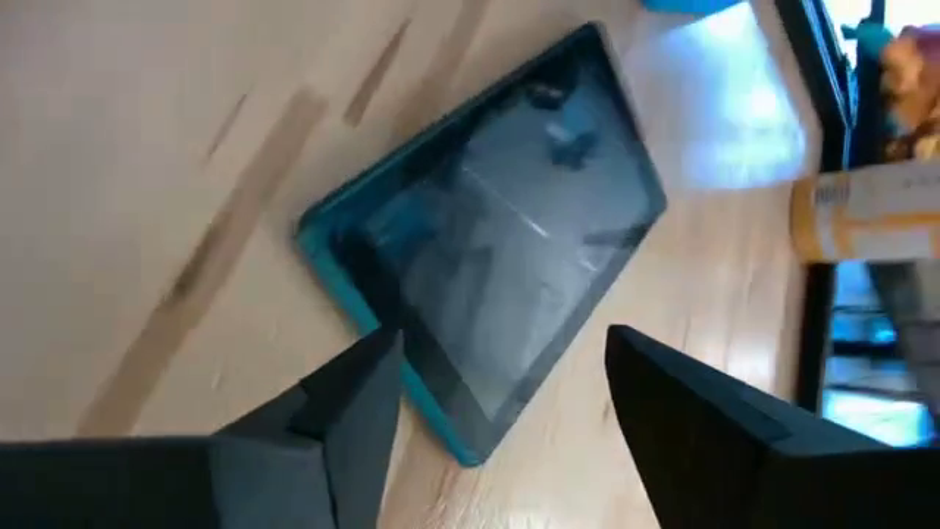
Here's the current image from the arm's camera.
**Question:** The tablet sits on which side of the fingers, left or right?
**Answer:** left

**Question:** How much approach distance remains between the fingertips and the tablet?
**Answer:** 2.7 in

